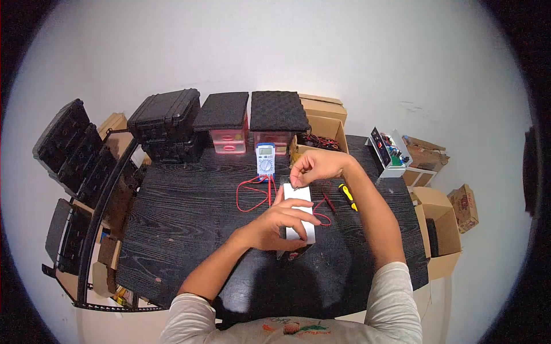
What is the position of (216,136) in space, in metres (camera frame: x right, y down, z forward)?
(-0.205, -0.140, 0.670)

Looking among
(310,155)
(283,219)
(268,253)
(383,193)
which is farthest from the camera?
(383,193)

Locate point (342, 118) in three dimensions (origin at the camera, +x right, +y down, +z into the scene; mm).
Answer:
(439, -314, 939)

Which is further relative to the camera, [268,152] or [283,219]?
[268,152]

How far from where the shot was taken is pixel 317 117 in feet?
2.353

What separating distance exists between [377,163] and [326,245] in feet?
1.547

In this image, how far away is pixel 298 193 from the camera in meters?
0.389

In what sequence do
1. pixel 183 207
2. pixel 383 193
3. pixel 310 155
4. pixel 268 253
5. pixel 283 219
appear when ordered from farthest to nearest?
pixel 383 193 → pixel 183 207 → pixel 268 253 → pixel 310 155 → pixel 283 219

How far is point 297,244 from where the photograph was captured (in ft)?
1.044

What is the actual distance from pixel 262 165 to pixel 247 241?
0.338 metres

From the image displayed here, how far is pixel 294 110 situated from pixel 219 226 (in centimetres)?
48.3

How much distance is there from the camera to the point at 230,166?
2.276 ft

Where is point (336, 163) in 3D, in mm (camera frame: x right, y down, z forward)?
(142, -17, 347)

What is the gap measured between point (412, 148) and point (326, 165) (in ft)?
5.042

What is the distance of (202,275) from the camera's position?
331 millimetres

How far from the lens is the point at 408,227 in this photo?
536 mm

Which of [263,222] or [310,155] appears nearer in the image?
[263,222]

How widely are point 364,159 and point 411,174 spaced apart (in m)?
1.221

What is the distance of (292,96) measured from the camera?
2.240 ft

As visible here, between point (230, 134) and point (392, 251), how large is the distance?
64.7cm

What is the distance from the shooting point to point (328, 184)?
0.638 meters

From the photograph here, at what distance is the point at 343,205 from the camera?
602mm
